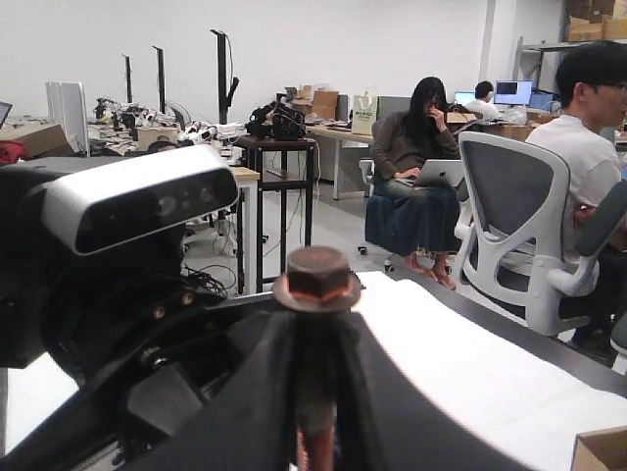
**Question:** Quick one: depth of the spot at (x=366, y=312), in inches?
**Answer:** 29.6 in from the camera.

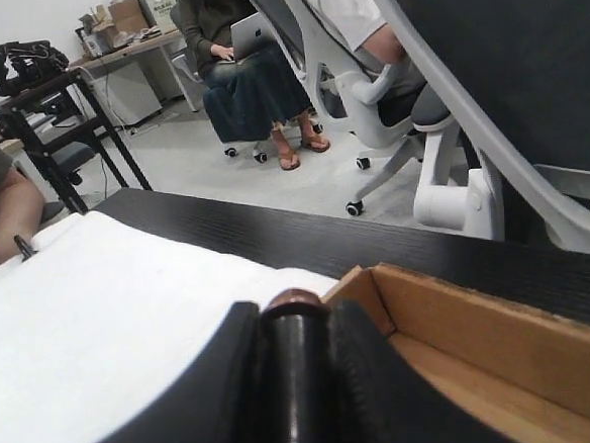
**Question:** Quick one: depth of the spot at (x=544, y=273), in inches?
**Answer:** 10.2 in from the camera.

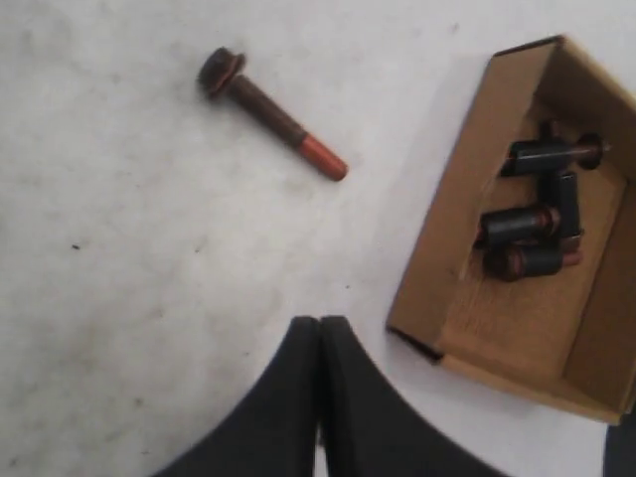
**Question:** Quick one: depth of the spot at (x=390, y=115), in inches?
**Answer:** 9.1 in from the camera.

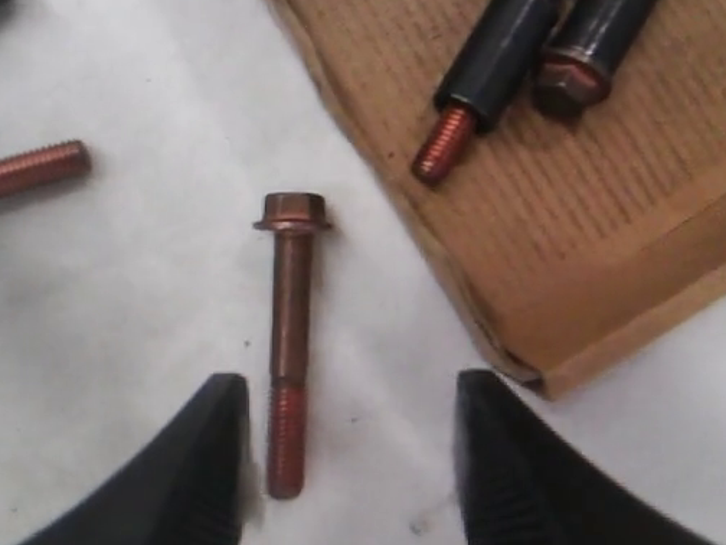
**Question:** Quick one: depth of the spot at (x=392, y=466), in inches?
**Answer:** 7.3 in from the camera.

